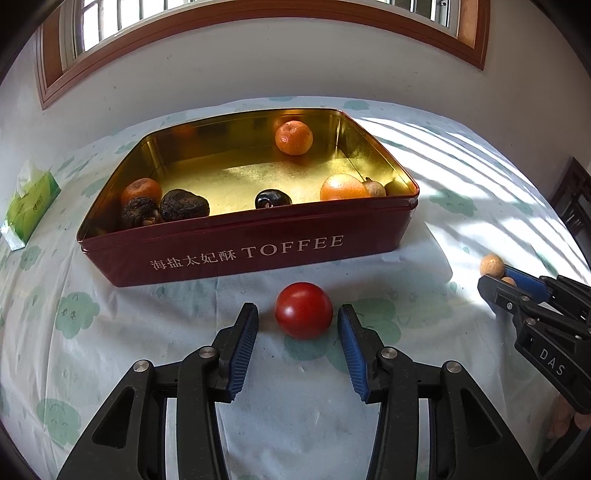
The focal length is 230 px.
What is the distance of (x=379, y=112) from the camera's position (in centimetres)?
39.1

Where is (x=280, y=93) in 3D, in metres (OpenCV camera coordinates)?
(-0.044, -0.419, 0.503)

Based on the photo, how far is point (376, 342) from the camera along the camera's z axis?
3.36 inches

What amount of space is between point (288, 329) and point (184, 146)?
24.2 cm

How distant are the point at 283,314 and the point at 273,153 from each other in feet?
0.656

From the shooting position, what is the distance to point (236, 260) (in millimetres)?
134

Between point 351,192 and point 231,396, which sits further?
point 351,192

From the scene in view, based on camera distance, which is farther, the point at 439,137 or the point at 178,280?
the point at 439,137

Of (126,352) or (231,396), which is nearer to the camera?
(231,396)

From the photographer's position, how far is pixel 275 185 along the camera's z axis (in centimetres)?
20.6

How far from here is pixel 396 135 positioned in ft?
1.021

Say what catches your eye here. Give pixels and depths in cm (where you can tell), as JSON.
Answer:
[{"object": "bench", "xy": [110, 369]}, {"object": "small glossy fruit", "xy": [272, 199], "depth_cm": 16.0}, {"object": "tomato", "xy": [303, 310], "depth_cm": 10.3}, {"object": "open tin", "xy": [258, 254], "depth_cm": 13.3}, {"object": "larger citrus", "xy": [343, 188], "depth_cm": 15.6}, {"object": "tissue pack", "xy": [31, 203]}]

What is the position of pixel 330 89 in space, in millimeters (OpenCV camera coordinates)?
(92, -440, 507)

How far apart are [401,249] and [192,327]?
154 mm

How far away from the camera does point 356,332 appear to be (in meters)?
0.092

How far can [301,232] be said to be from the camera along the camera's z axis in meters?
0.125

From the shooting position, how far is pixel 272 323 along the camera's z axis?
12.5 cm

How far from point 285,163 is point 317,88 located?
444 millimetres
